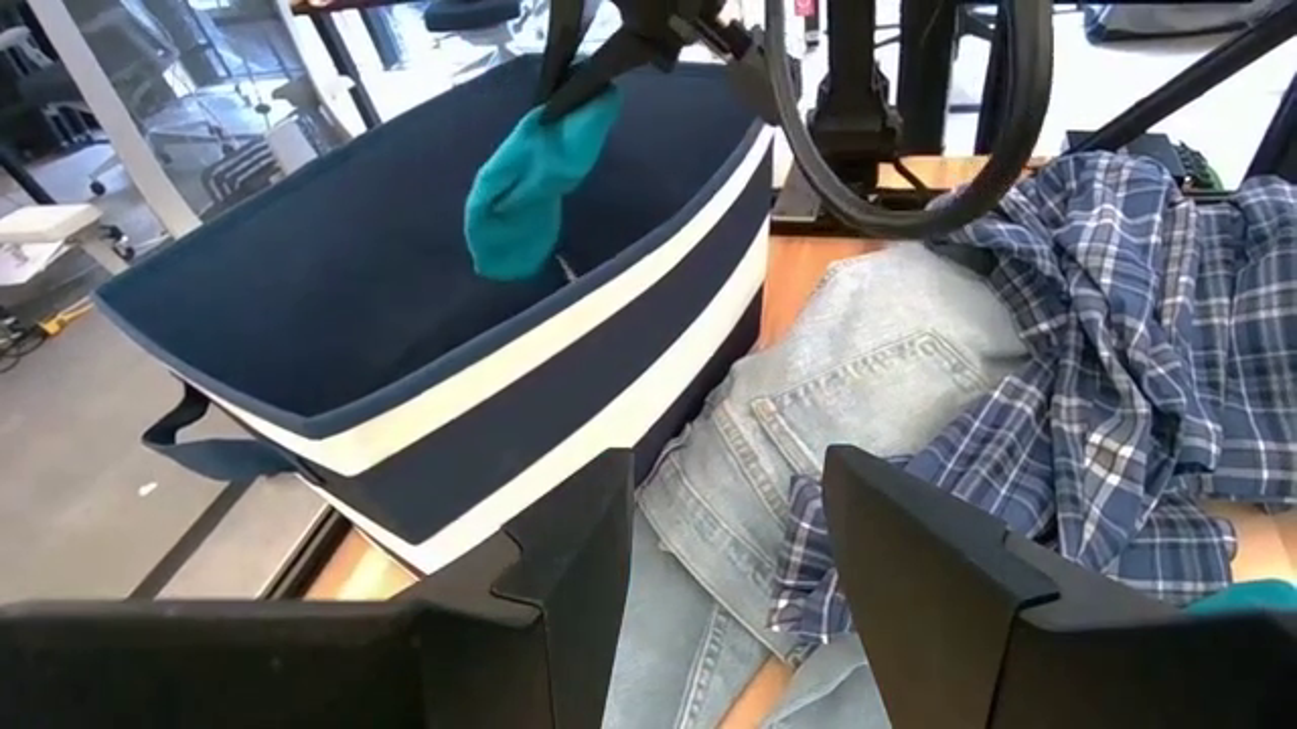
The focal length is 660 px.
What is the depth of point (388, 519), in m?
0.32
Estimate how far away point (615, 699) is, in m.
0.44
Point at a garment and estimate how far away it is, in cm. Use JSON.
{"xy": [1137, 424], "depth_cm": 38.2}
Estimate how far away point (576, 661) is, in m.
0.07
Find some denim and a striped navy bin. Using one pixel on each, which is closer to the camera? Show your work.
Denim: at (902, 345), depth ≈ 47.2 cm
Striped navy bin: at (438, 385), depth ≈ 29.2 cm
Depths: 29.2 < 47.2
Answer: striped navy bin
